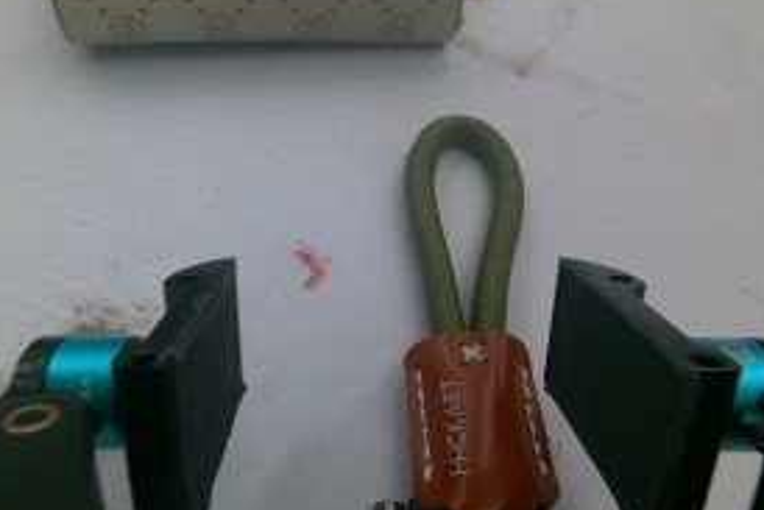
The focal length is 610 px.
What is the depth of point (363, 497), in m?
0.11
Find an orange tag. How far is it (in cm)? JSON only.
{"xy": [483, 472], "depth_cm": 10.2}
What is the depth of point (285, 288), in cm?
13.6
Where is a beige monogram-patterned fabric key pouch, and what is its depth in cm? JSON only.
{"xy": [124, 1], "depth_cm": 15.4}
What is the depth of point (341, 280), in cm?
13.8
